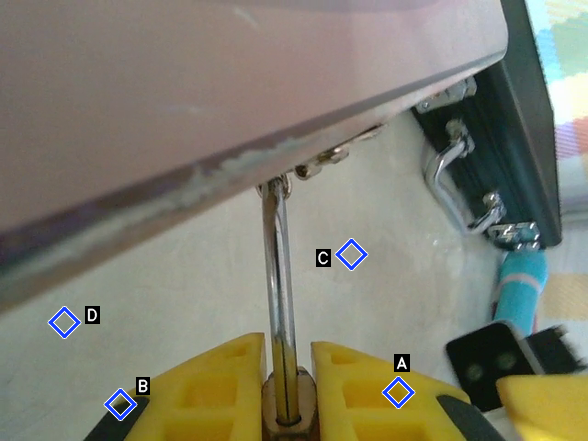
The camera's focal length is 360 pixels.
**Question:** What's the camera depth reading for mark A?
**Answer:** 6.7 cm

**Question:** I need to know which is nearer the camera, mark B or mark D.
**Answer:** mark B

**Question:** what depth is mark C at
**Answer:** 19.6 cm

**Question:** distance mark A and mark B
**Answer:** 5.0 cm

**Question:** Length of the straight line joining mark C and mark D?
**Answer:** 13.9 cm

